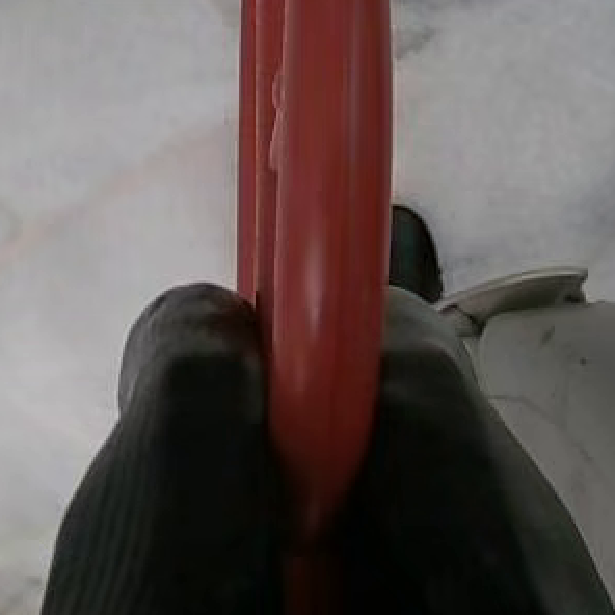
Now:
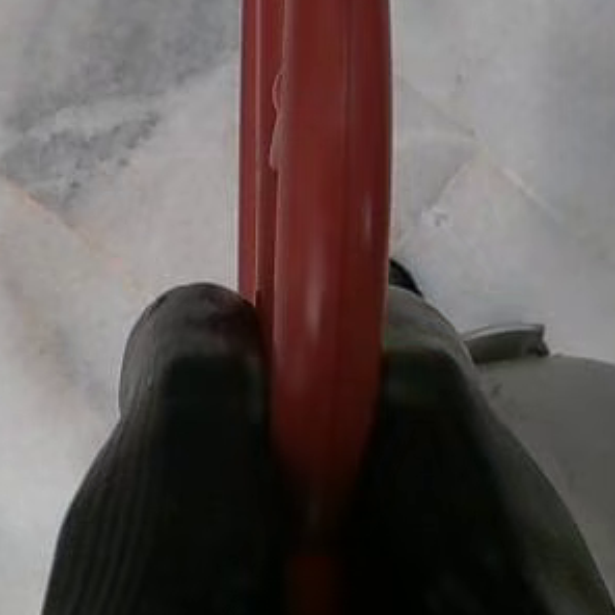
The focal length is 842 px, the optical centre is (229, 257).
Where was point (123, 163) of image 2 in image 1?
hidden
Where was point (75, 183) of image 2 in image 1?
hidden
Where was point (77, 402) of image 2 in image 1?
hidden
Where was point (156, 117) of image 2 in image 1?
[433, 32]
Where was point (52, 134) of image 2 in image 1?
hidden
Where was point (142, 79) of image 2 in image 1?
out of view
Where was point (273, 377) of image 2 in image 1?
on the gripper
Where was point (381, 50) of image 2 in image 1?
on the gripper
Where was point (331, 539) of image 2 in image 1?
on the gripper
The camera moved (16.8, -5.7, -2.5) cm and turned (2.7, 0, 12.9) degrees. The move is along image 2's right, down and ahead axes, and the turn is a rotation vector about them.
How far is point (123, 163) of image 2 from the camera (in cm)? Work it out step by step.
Match in image 1: hidden, so can't triangulate
Depth ≈ 65.2 cm
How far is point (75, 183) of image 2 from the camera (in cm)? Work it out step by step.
Match in image 1: hidden, so can't triangulate
Depth ≈ 65.7 cm
